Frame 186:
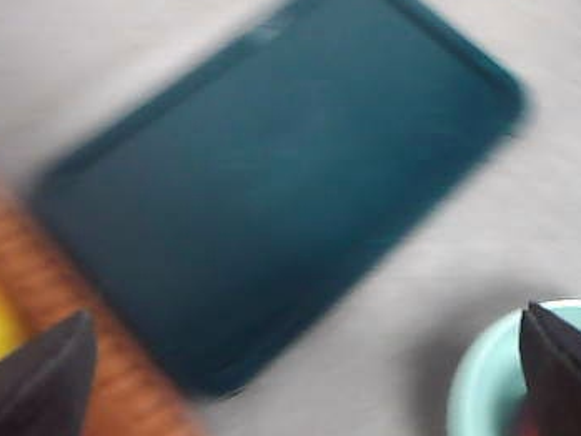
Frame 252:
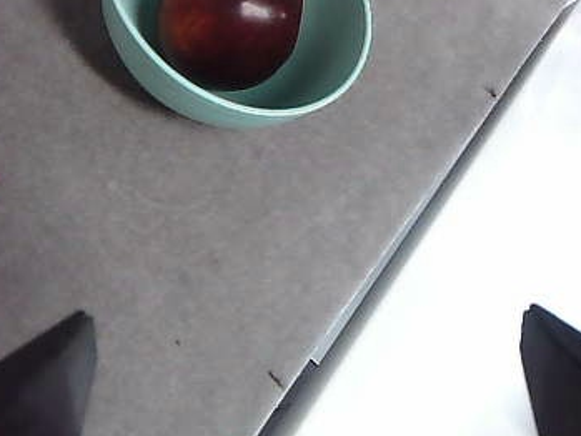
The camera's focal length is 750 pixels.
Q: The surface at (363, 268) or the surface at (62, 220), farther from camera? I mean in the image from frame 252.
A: The surface at (363, 268), by depth.
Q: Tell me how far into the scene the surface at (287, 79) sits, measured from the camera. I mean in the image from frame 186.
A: Somewhere near 45.2 centimeters.
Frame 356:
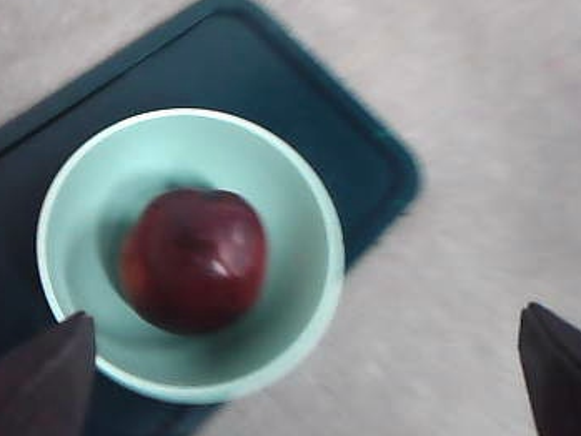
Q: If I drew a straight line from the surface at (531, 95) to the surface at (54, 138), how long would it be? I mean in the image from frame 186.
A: roughly 28.5 centimeters
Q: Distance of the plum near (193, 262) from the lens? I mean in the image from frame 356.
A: I'd say 30.8 centimeters.
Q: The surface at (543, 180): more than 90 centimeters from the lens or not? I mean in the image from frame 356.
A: No.
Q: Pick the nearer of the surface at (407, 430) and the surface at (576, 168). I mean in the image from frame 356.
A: The nearer one is the surface at (407, 430).
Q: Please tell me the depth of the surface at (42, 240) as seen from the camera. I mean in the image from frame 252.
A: I'd estimate 29.9 centimeters.
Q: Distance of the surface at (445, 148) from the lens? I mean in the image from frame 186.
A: The depth is 43.4 centimeters.
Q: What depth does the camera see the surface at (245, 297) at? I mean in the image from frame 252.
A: Its depth is about 33.3 centimeters.
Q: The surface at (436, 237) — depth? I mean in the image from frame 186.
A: Roughly 41.7 centimeters.
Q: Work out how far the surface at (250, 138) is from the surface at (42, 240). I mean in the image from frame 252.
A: Roughly 10.6 centimeters in a straight line.
